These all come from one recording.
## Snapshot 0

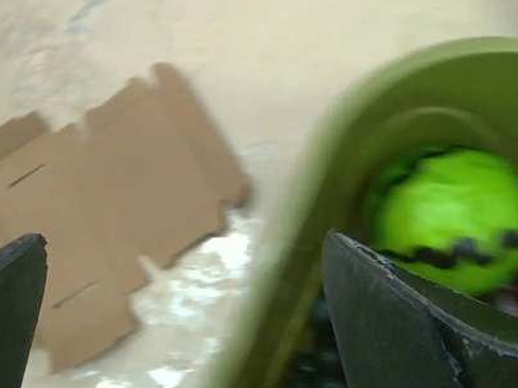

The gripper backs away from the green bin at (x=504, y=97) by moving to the left.
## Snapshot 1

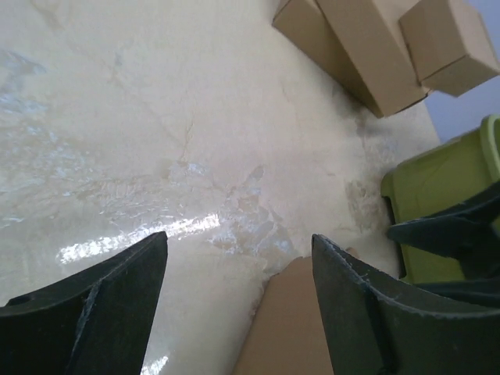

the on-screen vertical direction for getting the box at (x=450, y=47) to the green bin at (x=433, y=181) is down
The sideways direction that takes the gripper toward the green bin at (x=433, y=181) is right.
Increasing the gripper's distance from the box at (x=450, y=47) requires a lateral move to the left.
